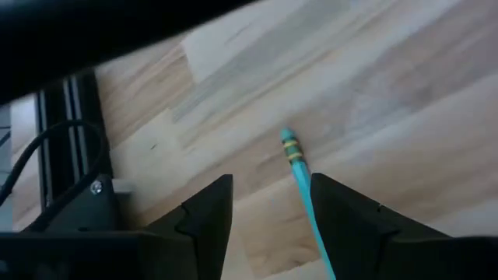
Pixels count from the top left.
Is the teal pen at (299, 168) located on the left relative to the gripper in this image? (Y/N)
N
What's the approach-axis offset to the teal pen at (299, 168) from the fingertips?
Close to 2.5 centimetres.
